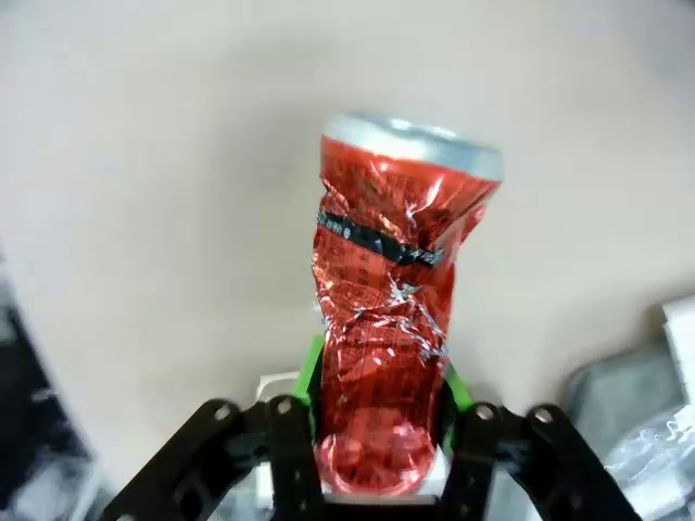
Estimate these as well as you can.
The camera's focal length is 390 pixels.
depth of the point at <269, 112> relative to the point at <394, 315>, how much more
(in centimeters) Roughly is fine. Don't use digits.
eleven centimetres
The crushed red can at <396, 272> or the point at <149, 232>: which one is farther away from the camera?
the point at <149, 232>
how far away is the point at <149, 232> from the crushed red can at <396, 272>
(in centimeters) Roughly is fine. Don't use digits.
twenty-one centimetres
